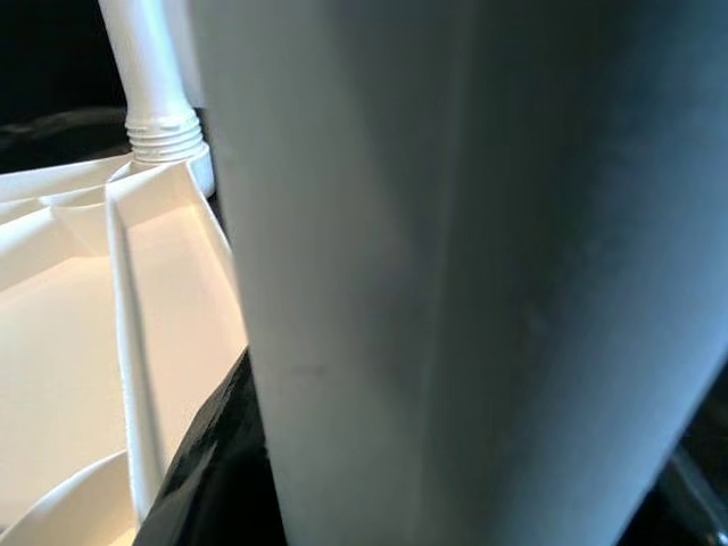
The spot at pixel [158, 47] closer than the spot at pixel [625, 68]?
A: No B: Yes
A: No
What's nearer the camera in this picture, the spot at pixel [211, 286] or the spot at pixel [325, 17]?
A: the spot at pixel [211, 286] B: the spot at pixel [325, 17]
B: the spot at pixel [325, 17]
From where this photo was taken, how far away is the spot at pixel [158, 84]?
A: 28.0 cm B: 6.1 cm C: 13.1 cm D: 2.8 cm
A: 28.0 cm
